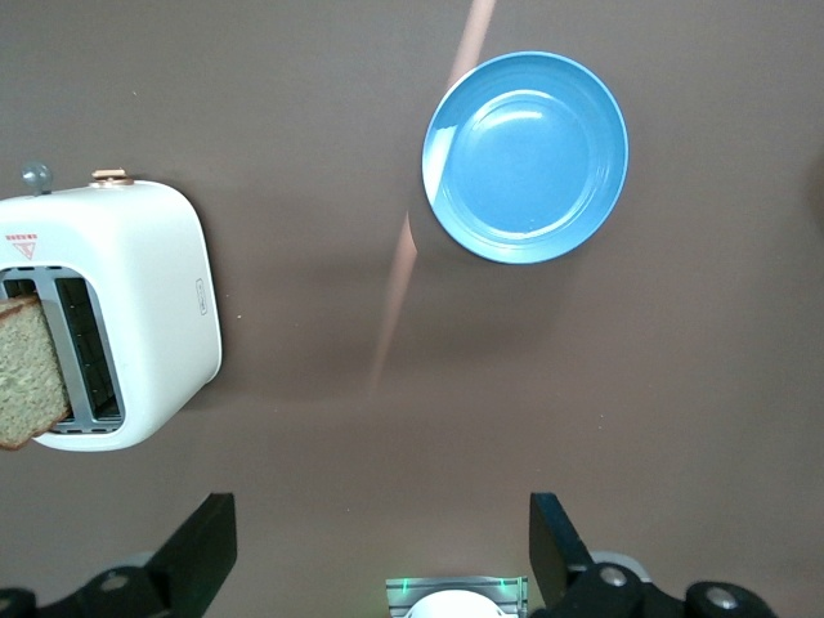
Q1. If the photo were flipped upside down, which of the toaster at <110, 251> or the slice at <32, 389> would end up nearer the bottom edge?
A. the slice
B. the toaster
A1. B.

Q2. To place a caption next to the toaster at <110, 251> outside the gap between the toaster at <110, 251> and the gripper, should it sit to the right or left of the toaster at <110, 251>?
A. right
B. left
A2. B.

